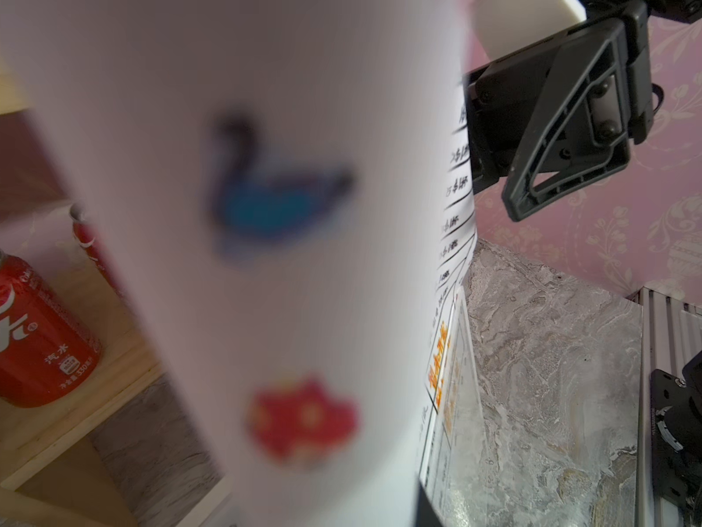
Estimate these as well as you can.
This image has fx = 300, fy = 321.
Taken left-right from the claw, the red cola can at 19,344 is located 236 millimeters left.
The depth of the red cola can at 19,344 is 202 millimeters.
